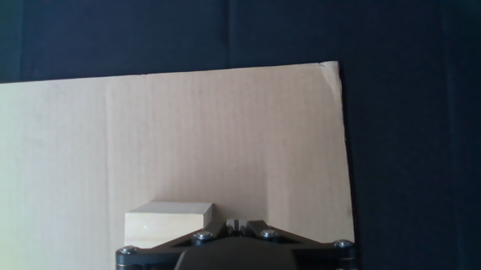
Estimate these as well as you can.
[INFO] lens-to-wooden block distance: 0.259 m
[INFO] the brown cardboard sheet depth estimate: 0.323 m
